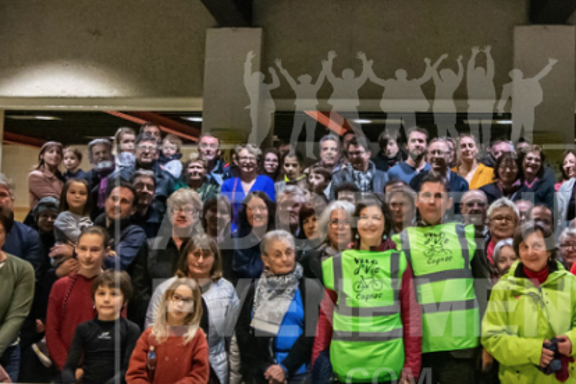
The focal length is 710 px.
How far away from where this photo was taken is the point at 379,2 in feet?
25.5

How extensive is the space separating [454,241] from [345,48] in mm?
4721

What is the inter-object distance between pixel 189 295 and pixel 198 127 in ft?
37.6

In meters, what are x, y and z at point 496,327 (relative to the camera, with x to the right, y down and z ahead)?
(0.94, 0.62, 3.12)

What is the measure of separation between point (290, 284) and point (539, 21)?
199 inches

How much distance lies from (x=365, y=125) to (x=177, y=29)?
3398 mm

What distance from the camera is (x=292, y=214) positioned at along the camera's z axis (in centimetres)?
451

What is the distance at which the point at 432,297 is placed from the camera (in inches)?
130

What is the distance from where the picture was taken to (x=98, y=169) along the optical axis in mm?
5368

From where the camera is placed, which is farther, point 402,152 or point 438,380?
point 402,152

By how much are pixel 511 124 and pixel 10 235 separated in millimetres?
5331

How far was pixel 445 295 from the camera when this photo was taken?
3.29 meters

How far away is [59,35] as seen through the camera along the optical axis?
8628 millimetres

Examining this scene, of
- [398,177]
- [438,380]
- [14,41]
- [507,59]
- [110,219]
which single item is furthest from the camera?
[14,41]

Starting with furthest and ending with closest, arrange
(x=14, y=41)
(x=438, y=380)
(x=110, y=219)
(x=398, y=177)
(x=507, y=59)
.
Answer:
(x=14, y=41)
(x=507, y=59)
(x=398, y=177)
(x=110, y=219)
(x=438, y=380)

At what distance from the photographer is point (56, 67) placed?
859cm

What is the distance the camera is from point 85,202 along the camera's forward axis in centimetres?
461

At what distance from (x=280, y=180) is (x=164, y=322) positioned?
2846 millimetres

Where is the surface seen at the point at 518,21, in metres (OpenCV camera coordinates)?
(2.45, -1.82, 7.40)

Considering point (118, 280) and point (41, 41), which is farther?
point (41, 41)

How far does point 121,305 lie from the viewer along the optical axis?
11.0 ft

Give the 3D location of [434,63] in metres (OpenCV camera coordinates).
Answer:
(1.58, -1.39, 7.59)
